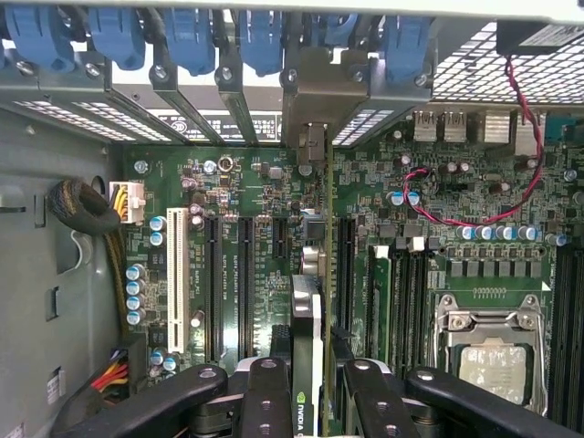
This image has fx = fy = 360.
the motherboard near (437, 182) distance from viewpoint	22.4 cm
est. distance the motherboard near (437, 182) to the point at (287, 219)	9.6 cm
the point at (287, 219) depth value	22.3 cm
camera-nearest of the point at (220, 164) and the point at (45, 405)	the point at (45, 405)
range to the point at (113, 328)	21.8 cm
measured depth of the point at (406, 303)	22.7 cm
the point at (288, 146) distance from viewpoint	21.7 cm
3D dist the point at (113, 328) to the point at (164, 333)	3.1 cm
